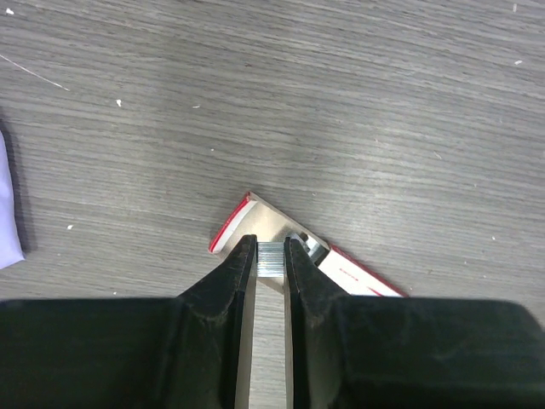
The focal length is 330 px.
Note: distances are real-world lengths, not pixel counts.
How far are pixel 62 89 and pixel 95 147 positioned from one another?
0.03 m

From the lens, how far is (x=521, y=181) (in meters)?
0.18

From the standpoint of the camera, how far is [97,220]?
0.18 metres

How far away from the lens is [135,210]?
0.18 meters

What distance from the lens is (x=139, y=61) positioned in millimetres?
154

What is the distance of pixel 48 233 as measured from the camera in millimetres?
179

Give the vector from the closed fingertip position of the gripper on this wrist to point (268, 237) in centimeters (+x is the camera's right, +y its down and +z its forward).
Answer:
(0.0, 0.1, 3.7)

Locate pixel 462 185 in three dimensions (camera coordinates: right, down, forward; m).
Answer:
(0.106, -0.011, 0.184)

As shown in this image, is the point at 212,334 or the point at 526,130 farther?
the point at 526,130

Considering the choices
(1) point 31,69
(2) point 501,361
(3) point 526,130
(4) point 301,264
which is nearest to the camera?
(2) point 501,361

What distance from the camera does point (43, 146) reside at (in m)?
0.16

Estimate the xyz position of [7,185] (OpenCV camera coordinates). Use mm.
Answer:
(-130, -10, 161)

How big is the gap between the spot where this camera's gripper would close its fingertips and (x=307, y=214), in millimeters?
43

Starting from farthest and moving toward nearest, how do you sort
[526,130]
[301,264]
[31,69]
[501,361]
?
[526,130] > [31,69] > [301,264] > [501,361]

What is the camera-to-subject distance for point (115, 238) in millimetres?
182

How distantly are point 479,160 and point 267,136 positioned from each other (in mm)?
116

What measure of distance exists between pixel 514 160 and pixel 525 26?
0.07 m

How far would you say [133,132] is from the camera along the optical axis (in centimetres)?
16.4

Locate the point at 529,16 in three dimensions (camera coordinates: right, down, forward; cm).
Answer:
(12.2, -9.0, 15.7)

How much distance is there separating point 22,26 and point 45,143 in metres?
0.05

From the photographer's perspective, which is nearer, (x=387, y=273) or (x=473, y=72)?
(x=473, y=72)

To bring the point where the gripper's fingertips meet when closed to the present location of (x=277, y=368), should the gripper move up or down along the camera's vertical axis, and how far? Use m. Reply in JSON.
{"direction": "down", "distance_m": 0.091}

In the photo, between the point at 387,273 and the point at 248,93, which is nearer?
the point at 248,93

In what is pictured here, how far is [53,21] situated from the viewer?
0.480 feet

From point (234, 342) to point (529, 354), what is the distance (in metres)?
0.04

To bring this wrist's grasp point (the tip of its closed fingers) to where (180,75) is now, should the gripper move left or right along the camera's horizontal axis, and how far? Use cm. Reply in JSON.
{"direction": "left", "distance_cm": 4.1}

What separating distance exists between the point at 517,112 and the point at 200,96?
0.16 m
